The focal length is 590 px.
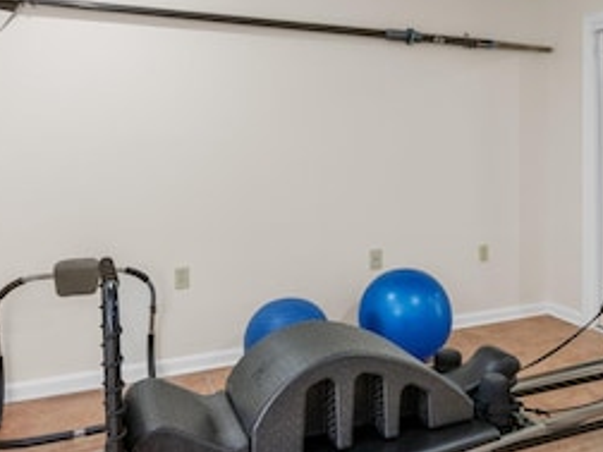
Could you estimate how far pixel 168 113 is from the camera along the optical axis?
3.69 m

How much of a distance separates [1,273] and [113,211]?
1.98 feet

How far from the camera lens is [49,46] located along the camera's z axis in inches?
137

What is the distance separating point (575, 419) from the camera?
2258 millimetres

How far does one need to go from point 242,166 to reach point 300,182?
1.27ft

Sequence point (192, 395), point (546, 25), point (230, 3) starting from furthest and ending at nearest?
point (546, 25) → point (230, 3) → point (192, 395)

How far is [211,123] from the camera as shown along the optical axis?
3.76 m

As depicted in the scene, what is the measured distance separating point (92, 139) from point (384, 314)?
76.6 inches

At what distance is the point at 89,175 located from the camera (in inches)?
143

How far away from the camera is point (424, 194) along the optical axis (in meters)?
4.26

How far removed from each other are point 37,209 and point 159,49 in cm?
109

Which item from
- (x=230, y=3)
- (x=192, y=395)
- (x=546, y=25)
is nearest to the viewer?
(x=192, y=395)

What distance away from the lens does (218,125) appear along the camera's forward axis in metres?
3.78

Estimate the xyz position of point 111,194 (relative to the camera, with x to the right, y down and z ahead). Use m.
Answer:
(-1.02, -0.21, 3.67)

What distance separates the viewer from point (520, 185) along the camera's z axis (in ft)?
14.8

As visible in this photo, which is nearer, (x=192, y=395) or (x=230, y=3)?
(x=192, y=395)

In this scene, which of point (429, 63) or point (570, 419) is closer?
point (570, 419)

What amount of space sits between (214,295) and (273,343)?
1.71 m

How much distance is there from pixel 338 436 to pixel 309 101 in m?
2.42

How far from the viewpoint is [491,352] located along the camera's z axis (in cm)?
235

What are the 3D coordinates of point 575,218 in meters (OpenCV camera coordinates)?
(2.11, -0.05, 4.26)

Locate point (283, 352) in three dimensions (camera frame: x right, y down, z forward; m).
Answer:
(-0.03, 0.40, 2.11)

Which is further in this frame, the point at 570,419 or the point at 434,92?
the point at 434,92
